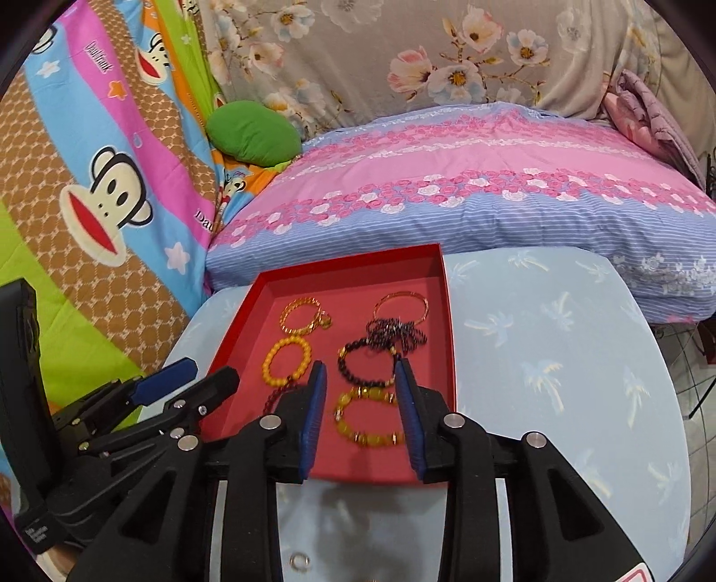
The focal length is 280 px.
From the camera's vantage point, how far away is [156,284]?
0.381 m

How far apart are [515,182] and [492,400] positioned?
14.29 inches

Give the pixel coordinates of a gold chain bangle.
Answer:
[301, 315]

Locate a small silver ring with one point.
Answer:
(299, 561)

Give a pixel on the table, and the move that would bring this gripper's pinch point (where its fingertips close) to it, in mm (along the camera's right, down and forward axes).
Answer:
(560, 358), offset (182, 16, 72)

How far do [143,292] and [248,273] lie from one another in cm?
20.1

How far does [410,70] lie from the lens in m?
0.737

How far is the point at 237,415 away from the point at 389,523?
0.638 feet

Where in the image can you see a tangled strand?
(397,334)

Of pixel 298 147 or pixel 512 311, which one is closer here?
pixel 512 311

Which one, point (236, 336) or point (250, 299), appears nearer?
point (236, 336)

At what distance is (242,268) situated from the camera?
48.6 cm

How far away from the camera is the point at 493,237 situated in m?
0.347

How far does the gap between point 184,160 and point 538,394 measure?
745mm

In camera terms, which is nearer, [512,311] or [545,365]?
[545,365]

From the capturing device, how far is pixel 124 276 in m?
0.329

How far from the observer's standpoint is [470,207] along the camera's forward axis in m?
0.352

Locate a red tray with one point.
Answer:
[444,322]

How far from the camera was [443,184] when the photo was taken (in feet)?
1.397

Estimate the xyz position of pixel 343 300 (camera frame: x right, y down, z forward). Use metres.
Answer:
(-0.020, -0.001, 0.345)

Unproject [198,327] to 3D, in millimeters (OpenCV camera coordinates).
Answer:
(-271, 43, 410)

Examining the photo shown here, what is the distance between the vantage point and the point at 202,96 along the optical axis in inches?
25.28

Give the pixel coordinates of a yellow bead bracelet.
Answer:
(287, 361)
